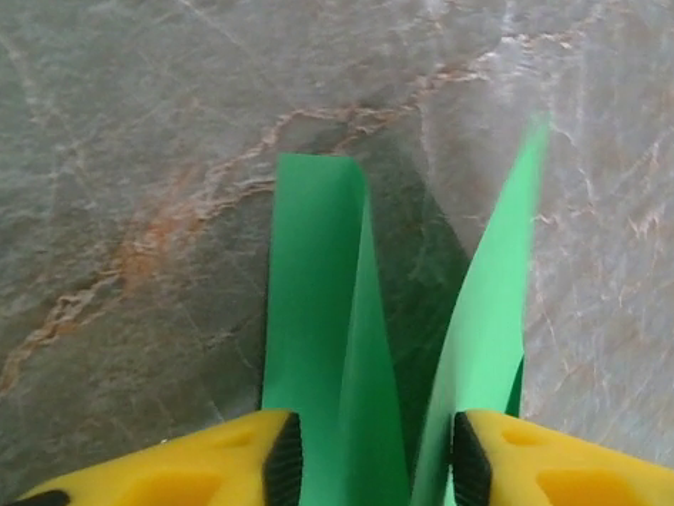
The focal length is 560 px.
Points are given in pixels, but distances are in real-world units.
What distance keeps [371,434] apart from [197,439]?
0.059 metres

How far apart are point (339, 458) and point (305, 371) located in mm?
25

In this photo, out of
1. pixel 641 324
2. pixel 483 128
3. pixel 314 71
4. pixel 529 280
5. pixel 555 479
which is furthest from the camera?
pixel 641 324

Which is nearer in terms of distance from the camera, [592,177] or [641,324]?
[592,177]

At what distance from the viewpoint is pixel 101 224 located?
0.081 meters

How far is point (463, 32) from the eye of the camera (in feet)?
0.396

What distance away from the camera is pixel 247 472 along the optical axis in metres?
0.070

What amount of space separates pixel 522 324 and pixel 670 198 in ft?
0.389

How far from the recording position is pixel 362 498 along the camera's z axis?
0.425 feet

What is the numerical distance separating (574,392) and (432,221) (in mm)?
121

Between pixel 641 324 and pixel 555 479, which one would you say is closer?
pixel 555 479

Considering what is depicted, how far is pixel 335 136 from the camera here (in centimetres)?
10.4

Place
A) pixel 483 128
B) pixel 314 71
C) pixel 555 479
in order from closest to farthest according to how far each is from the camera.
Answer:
pixel 555 479
pixel 314 71
pixel 483 128

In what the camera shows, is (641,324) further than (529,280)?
Yes

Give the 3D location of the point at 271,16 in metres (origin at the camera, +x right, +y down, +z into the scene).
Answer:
(-0.011, -0.038, 0.090)

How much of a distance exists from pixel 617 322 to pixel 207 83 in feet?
0.655

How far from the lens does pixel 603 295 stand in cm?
20.6

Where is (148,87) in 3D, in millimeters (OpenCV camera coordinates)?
(-27, -24, 80)

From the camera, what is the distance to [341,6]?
0.098 meters

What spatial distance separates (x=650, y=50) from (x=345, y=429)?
166 mm

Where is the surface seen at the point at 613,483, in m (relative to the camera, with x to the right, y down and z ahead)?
(0.034, 0.028, 0.067)

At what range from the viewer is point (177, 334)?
0.093 metres

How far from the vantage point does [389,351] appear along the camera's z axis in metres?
0.130
